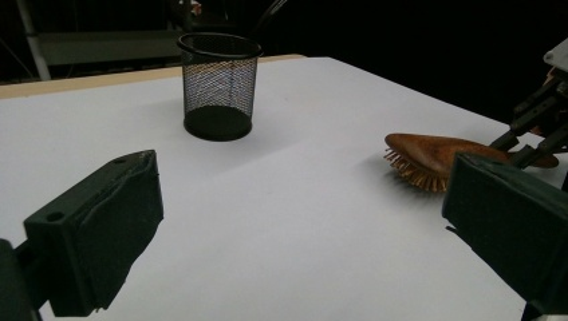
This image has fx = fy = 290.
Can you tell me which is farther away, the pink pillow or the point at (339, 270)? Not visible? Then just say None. None
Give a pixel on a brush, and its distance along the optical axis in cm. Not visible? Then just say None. (436, 157), 28.9 cm
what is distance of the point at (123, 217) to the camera Close to 7.1 cm.
